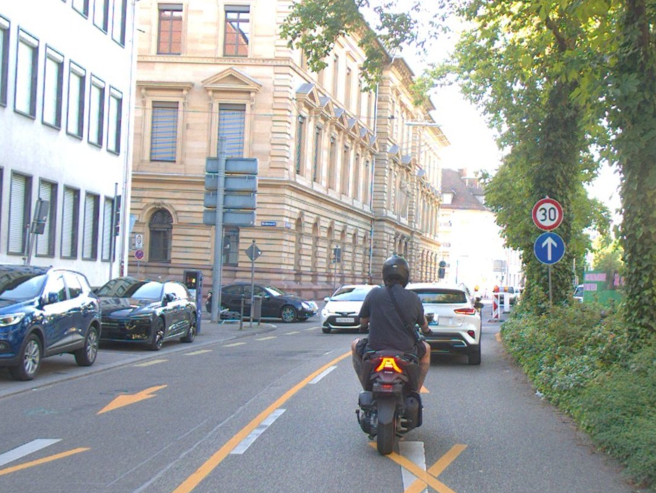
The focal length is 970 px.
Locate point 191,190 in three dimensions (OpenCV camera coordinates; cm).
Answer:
(-648, -254, 4702)

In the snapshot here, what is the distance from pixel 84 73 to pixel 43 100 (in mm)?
3275

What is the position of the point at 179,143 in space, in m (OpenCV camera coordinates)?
(-7.04, -4.64, 47.24)

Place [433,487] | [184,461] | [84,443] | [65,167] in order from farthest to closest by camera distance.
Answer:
[65,167] → [84,443] → [184,461] → [433,487]

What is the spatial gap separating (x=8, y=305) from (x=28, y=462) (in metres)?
6.67

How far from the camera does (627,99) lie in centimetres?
1121

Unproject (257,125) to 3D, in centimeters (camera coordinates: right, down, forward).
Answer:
(-332, -544, 4672)

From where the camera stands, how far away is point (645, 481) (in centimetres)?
716

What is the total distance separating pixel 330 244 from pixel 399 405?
48.3 m

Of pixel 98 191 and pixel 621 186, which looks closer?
pixel 621 186

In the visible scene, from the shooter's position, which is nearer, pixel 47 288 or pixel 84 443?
pixel 84 443

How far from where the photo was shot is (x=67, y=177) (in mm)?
28949

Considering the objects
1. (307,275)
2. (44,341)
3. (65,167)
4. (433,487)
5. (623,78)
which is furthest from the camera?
(307,275)

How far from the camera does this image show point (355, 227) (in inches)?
2446

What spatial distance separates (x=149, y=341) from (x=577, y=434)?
1299 cm

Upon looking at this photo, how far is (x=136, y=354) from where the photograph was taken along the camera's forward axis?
2005cm

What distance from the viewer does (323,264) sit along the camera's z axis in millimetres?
54048

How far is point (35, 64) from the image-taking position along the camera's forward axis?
2669cm

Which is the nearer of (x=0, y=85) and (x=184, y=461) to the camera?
(x=184, y=461)

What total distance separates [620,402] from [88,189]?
80.7 feet

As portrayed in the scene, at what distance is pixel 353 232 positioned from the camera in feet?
202

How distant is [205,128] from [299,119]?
15.2ft

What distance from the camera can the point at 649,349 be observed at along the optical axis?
915cm
